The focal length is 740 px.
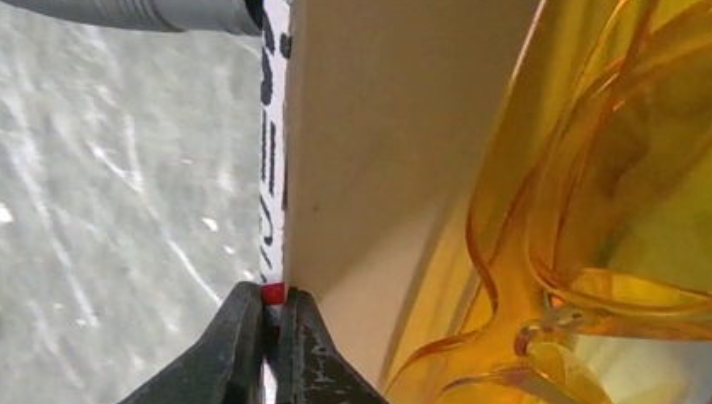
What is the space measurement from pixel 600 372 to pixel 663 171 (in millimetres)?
40

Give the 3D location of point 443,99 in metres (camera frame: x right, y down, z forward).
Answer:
(0.015, -0.018, 0.130)

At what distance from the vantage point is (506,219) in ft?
0.47

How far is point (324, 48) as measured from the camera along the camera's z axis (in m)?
0.11

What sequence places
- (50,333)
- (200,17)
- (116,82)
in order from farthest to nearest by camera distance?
1. (50,333)
2. (116,82)
3. (200,17)

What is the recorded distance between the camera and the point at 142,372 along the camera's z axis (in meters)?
0.30

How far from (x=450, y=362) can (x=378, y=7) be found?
7.2 centimetres

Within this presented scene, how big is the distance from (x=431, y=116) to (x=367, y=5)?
2.5 centimetres

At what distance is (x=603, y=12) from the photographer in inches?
5.00

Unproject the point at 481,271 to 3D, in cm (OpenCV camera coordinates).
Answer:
(2.4, 1.4, 14.6)

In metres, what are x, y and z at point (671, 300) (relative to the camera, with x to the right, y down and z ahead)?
(0.054, 0.017, 0.129)

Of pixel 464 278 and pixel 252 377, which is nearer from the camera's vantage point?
pixel 252 377

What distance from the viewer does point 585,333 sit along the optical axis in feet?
0.46

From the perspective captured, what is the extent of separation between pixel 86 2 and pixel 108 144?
65 mm

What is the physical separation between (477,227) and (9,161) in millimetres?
238

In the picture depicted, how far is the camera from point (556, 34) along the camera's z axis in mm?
132

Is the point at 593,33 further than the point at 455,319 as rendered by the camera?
No

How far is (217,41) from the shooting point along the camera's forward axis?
0.711ft

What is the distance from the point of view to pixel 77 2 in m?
0.21

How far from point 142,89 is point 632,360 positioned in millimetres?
175

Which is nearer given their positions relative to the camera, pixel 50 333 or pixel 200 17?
pixel 200 17

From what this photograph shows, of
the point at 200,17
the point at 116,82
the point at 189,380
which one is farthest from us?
the point at 116,82

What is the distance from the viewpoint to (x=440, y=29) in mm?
124
